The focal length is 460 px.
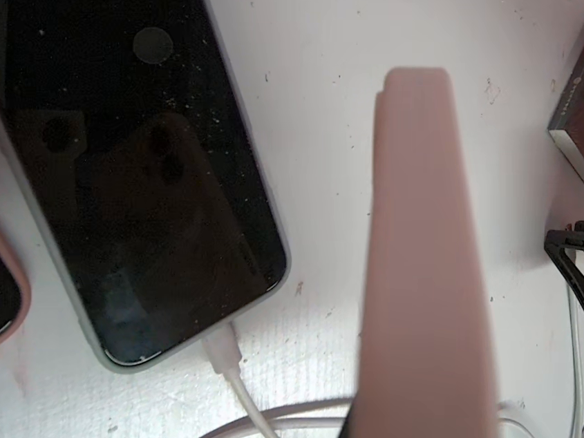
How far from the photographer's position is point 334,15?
216mm

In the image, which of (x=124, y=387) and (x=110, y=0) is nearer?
(x=110, y=0)

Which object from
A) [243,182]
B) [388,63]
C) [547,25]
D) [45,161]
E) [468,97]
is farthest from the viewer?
[547,25]

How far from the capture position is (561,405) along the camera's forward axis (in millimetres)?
324

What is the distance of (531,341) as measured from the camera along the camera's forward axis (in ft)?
0.99

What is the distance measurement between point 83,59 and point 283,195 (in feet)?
0.29

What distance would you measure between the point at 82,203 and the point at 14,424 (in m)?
0.07

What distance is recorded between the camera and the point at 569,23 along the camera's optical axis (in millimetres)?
291

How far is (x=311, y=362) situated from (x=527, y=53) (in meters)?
0.22

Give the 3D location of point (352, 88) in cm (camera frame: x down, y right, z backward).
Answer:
(-6.1, 3.0, -22.4)

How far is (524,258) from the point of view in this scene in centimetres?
29.2

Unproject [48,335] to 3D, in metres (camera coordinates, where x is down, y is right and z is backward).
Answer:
(0.034, -0.078, -0.191)

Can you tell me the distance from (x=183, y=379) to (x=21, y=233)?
7.7 centimetres

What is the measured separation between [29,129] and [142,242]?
50mm

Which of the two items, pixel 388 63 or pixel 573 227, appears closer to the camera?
pixel 388 63

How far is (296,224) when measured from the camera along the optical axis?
222mm

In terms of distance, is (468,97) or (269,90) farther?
(468,97)

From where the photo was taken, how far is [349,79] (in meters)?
0.22

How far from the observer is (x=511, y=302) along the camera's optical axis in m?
0.29

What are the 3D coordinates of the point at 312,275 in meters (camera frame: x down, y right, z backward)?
(0.024, 0.012, -0.228)

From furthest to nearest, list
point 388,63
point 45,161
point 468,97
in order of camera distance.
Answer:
point 468,97
point 388,63
point 45,161

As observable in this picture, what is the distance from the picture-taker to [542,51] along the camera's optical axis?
0.925 feet

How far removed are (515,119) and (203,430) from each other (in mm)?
231
